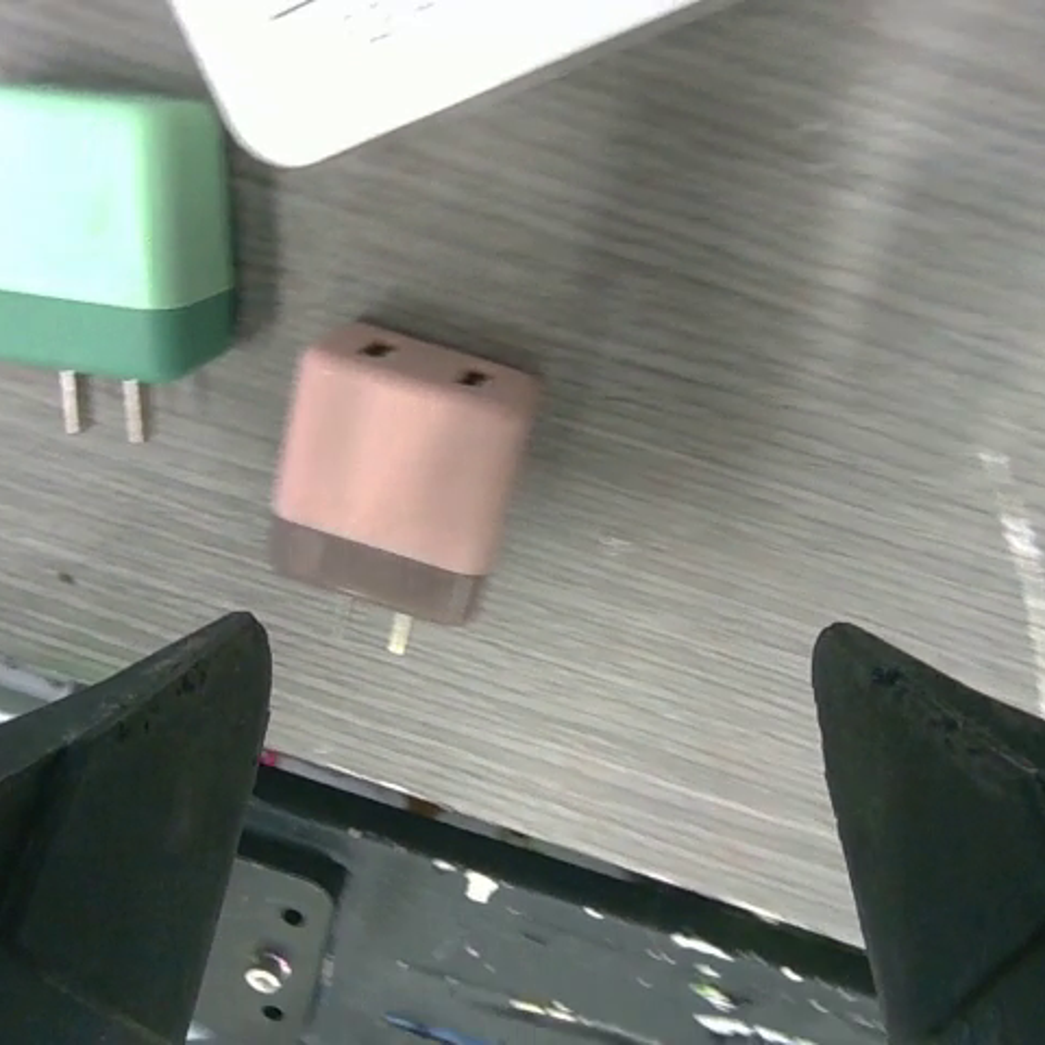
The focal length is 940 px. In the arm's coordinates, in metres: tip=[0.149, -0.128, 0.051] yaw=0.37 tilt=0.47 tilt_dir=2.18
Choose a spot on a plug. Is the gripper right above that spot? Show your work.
Plug: pixel (81, 175)
Going straight down, the gripper lands at: (566, 526)
Error right in the image ≈ -0.075 m
Error up in the image ≈ 0.069 m
Image right, in the arm's axes = (cos(yaw), sin(yaw)) = (cos(0.37), sin(0.37)) = (0.932, 0.362)
Image up, in the arm's axes = (-sin(yaw), cos(yaw)) = (-0.362, 0.932)
Move = error right · image right + error up · image up = -0.075 · (0.932, 0.362) + 0.069 · (-0.362, 0.932) = (-0.095, 0.037) m
Goal = tip + move = (0.149, -0.128) + (-0.095, 0.037) = (0.054, -0.091) m
Distance to move = √((-0.095)² + 0.037²) = 0.102 m
Lined up (within 0.02 m)? 0.102 ≥ 0.02, so no
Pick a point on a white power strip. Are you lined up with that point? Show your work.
White power strip: pixel (332, 70)
Going straight down, the gripper lands at: (566, 526)
Error right in the image ≈ -0.030 m
Error up in the image ≈ 0.083 m
Image right, in the arm's axes = (cos(yaw), sin(yaw)) = (cos(0.37), sin(0.37)) = (0.932, 0.362)
Image up, in the arm's axes = (-sin(yaw), cos(yaw)) = (-0.362, 0.932)
Move = error right · image right + error up · image up = -0.030 · (0.932, 0.362) + 0.083 · (-0.362, 0.932) = (-0.058, 0.066) m
Goal = tip + move = (0.149, -0.128) + (-0.058, 0.066) = (0.091, -0.062) m
Distance to move = √((-0.058)² + 0.066²) = 0.088 m
Lined up (within 0.02 m)? 0.088 ≥ 0.02, so no
